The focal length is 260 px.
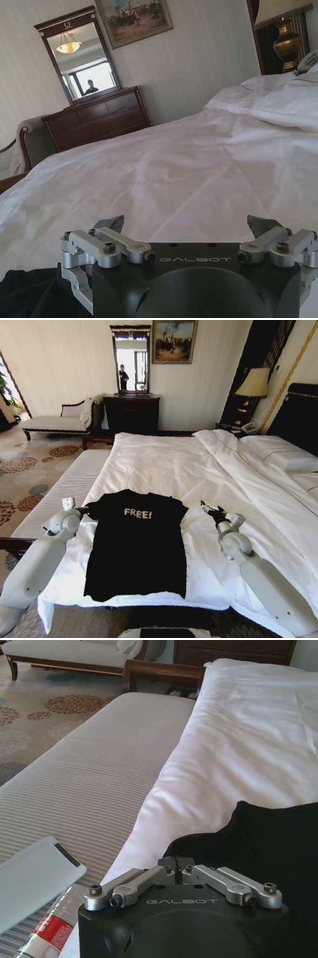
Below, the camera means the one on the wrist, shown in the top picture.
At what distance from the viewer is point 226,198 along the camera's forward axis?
1.566 ft

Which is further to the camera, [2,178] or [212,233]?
[2,178]

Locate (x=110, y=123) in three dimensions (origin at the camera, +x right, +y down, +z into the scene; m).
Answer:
(-0.556, -0.407, 3.020)

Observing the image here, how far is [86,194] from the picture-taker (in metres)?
0.72

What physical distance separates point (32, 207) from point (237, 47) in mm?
3209

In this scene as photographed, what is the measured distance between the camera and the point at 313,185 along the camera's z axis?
419 mm

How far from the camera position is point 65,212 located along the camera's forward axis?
657mm

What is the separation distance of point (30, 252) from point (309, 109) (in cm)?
70.2

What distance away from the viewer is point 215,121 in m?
1.05

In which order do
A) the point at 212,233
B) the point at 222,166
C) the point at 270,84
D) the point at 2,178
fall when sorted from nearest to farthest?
1. the point at 212,233
2. the point at 222,166
3. the point at 270,84
4. the point at 2,178

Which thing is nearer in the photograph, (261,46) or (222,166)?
(222,166)

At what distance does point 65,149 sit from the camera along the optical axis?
309.3 cm

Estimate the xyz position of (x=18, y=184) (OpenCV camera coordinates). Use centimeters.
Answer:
(-64.3, 11.7, 121.7)

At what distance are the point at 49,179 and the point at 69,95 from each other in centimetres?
260.8

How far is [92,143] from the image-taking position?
4.897 feet

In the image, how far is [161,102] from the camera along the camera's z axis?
3.43m

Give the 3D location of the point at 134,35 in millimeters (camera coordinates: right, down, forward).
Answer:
(-294, -1516, 3196)

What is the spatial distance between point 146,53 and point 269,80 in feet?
7.40

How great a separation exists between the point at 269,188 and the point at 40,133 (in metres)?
3.11

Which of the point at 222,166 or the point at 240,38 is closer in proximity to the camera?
the point at 222,166

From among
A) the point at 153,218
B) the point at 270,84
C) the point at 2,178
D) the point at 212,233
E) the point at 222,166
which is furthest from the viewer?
the point at 2,178

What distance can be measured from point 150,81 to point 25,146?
1659mm

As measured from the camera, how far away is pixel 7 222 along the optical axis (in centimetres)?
71.4
